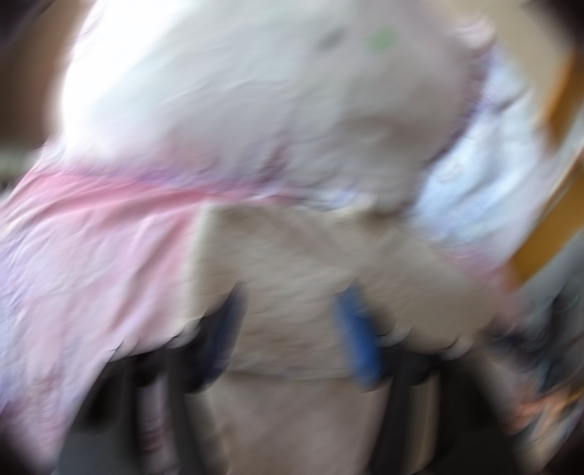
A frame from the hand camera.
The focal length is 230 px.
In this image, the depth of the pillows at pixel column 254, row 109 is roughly 6.1 inches.
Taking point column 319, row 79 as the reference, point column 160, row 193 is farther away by 2.3 inches.
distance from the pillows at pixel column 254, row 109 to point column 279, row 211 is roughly 4.2 inches
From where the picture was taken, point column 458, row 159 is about 9.4 inches away.
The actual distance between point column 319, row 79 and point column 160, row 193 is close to 7.3 inches.
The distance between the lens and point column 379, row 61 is 5.4 inches.
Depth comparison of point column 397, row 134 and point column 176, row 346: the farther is point column 397, row 134.
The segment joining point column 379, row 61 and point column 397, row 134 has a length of 3.2 inches.
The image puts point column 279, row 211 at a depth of 9.1 inches.
